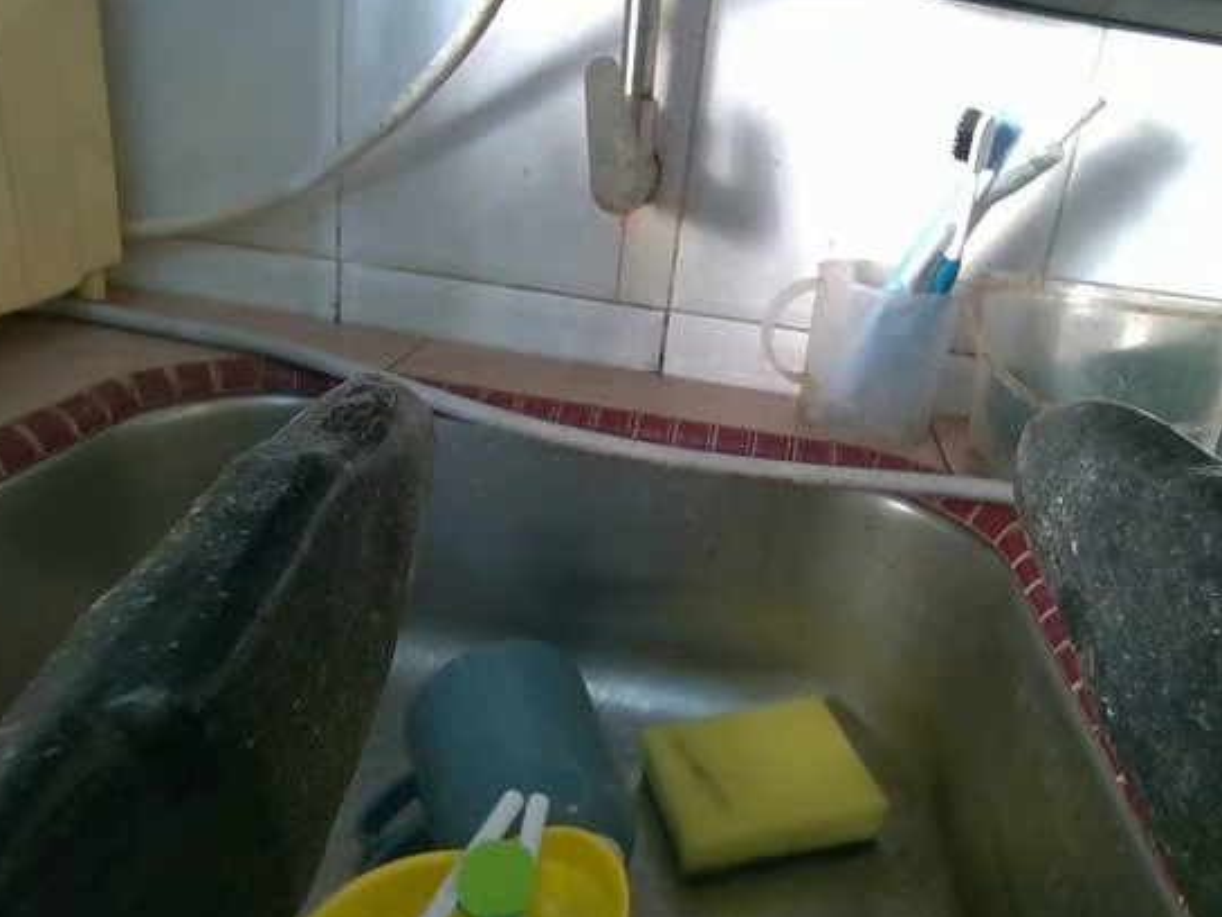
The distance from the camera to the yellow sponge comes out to four hundred millimetres.
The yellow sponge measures sixty-six millimetres across.
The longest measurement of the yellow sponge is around ninety-three millimetres.
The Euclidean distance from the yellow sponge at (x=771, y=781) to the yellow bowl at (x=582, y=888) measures one hundred thirty-seven millimetres.
